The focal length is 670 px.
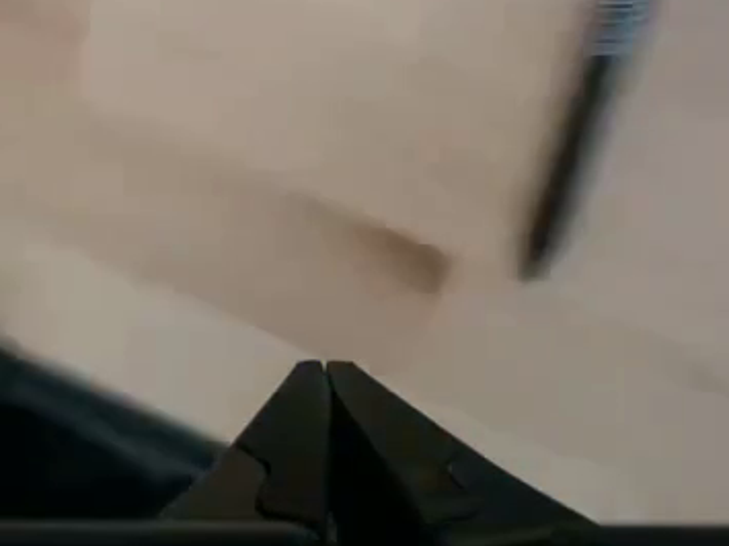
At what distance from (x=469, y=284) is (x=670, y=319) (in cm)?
5.7

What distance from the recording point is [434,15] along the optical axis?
18.6cm

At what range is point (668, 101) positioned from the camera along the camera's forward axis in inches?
7.54

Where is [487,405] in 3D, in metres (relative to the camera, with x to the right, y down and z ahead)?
(0.037, 0.041, 0.216)

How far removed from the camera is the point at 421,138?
19.5 centimetres

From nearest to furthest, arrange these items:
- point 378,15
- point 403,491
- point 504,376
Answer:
point 403,491, point 378,15, point 504,376

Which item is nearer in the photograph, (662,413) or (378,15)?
(378,15)

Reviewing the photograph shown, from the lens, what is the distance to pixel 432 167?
0.20m

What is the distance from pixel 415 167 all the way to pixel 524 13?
0.160ft

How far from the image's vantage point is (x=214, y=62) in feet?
0.62

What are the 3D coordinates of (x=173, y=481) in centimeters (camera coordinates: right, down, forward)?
(-6.7, 7.3, 22.6)

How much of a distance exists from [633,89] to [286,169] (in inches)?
3.78

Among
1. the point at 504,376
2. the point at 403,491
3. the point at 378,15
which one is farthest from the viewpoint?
the point at 504,376

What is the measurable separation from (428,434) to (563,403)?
0.15m

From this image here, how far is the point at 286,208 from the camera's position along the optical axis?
20.0cm

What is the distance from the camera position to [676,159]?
195 millimetres

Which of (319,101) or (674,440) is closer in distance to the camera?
(319,101)

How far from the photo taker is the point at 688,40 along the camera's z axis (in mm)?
188

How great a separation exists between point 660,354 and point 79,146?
18.5cm

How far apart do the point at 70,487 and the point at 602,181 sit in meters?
0.20

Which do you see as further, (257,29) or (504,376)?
(504,376)

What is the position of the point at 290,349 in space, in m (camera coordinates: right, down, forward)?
(-0.024, 0.024, 0.212)

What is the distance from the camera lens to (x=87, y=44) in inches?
7.40
